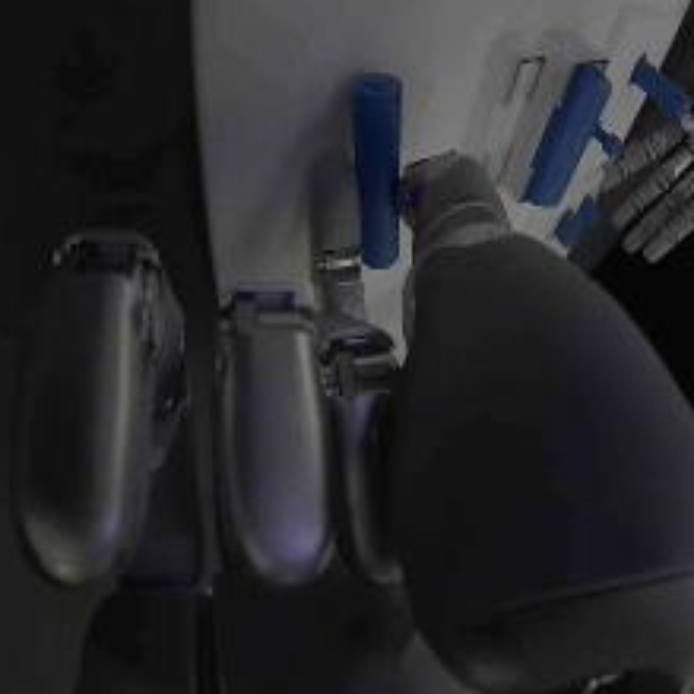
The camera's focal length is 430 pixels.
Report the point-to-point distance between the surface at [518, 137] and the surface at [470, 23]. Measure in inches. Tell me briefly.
Looks like 3.4 inches.
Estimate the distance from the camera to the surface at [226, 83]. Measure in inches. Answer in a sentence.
The surface at [226, 83] sits about 4.0 inches away.
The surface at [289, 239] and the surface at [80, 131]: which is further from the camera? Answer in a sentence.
The surface at [289, 239] is further away.
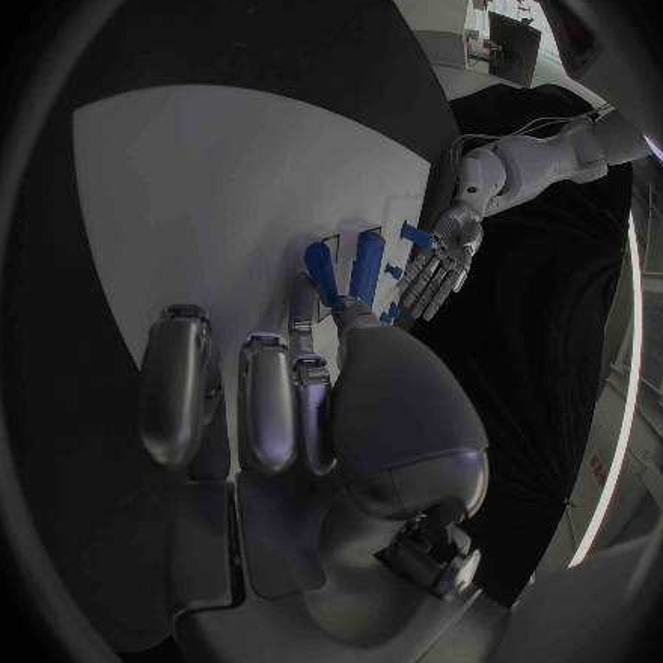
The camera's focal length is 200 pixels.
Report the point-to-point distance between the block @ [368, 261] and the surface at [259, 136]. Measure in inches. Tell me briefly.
Looks like 4.8 inches.
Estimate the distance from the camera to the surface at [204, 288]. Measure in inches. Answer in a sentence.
The surface at [204, 288] sits about 3.9 inches away.
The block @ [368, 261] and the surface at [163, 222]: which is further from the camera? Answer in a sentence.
The block @ [368, 261] is further away.
